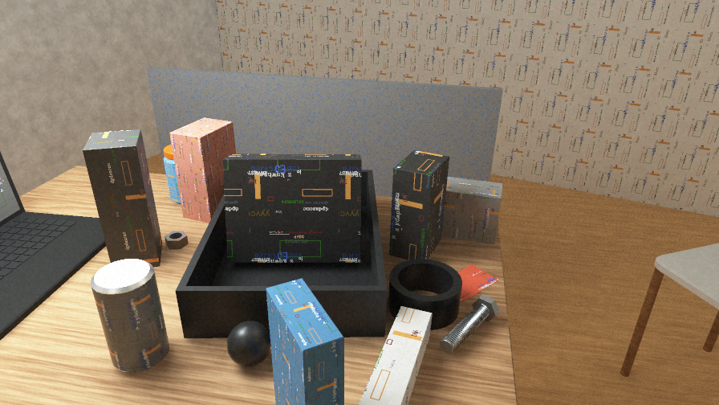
<question>Could you estimate how much farther pixel column 582, row 351 is from the camera than the box at column 418, row 205? Use a full sentence.</question>
<answer>The depth of pixel column 582, row 351 exceeds that of the box at column 418, row 205 by 103.7 cm.</answer>
<question>Could you estimate how much farther pixel column 345, row 234 is from the camera than the bolt at column 470, row 323? Use a full sentence.</question>
<answer>The depth of pixel column 345, row 234 exceeds that of the bolt at column 470, row 323 by 11.9 cm.</answer>
<question>Could you estimate how much farther pixel column 253, row 197 is from the camera than pixel column 415, row 301? Use a full sentence.</question>
<answer>The depth of pixel column 253, row 197 exceeds that of pixel column 415, row 301 by 9.8 cm.</answer>
<question>Could you estimate how much farther pixel column 322, row 96 is from the camera than pixel column 261, row 362? Use a full sentence.</question>
<answer>The depth of pixel column 322, row 96 exceeds that of pixel column 261, row 362 by 73.3 cm.</answer>
<question>Along the viewing direction, how far away is pixel column 8, row 202? Use a full sentence.</question>
<answer>In this image, the depth of pixel column 8, row 202 is roughly 88.8 cm.</answer>
